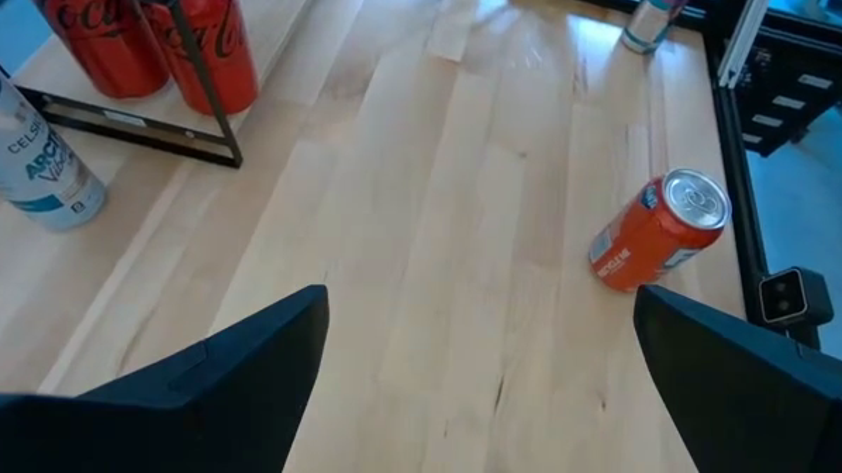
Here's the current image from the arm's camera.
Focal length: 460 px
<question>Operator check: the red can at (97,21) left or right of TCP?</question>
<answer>left</answer>
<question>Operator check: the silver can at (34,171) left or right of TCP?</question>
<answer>left</answer>
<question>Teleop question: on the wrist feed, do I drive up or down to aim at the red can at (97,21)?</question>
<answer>up</answer>
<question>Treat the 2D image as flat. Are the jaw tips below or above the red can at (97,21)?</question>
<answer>below</answer>
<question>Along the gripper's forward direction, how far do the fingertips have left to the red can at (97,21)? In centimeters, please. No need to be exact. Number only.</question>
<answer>26</answer>
